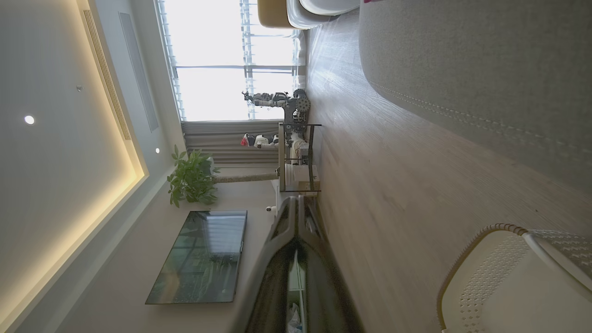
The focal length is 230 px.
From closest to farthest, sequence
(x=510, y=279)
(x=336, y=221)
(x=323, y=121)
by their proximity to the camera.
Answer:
(x=510, y=279) → (x=336, y=221) → (x=323, y=121)

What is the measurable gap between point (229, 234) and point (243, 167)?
1.750 m

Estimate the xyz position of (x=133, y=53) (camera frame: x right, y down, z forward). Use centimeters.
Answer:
(-243.8, -170.3, 339.3)

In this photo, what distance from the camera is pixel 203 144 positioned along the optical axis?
163.87 inches

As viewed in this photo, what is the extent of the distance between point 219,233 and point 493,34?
9.787 feet

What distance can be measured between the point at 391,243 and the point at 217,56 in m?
3.784

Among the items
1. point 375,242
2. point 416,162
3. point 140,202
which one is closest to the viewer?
point 416,162

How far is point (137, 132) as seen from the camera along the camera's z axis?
354.2 centimetres

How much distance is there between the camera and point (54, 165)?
7.439 feet

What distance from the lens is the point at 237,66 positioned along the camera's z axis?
12.184 feet

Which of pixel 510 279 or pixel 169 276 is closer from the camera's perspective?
pixel 510 279

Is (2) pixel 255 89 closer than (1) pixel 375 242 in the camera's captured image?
No

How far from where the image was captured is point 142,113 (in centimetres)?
365.1

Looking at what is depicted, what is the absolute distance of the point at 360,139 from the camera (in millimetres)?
1318

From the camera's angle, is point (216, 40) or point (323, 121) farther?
point (216, 40)

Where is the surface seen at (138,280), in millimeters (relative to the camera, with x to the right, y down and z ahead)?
(-1674, 1227, 2415)

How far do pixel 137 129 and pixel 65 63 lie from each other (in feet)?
4.166

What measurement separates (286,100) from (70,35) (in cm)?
258.0

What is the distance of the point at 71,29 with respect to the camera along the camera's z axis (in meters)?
2.453

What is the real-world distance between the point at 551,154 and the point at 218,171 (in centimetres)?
427.9

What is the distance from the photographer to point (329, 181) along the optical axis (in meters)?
2.144

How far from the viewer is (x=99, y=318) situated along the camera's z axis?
6.843ft

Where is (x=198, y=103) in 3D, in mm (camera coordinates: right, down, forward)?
(-1712, -1104, 4025)
